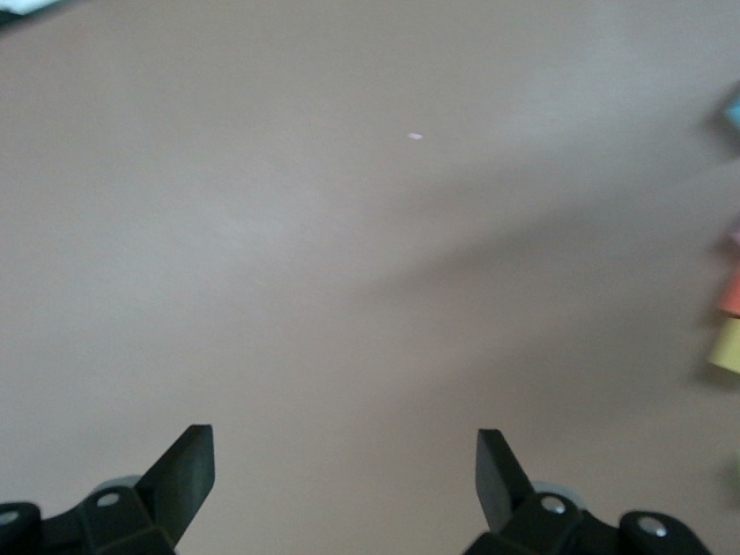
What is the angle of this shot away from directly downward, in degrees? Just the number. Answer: 8
